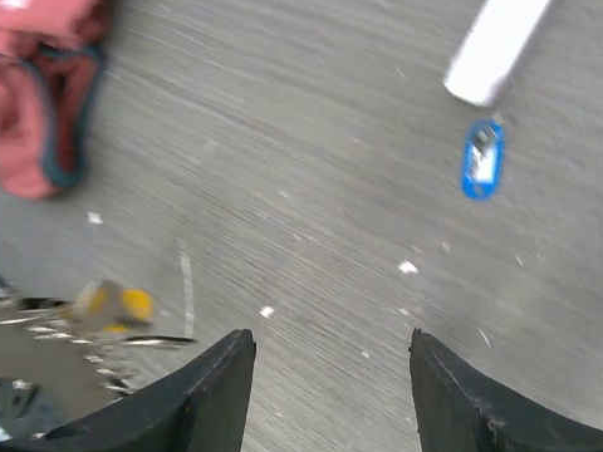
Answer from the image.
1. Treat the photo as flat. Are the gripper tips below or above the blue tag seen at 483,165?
Below
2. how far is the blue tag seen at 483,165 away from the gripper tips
About 20.1 centimeters
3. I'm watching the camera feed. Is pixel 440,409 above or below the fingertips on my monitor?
Below
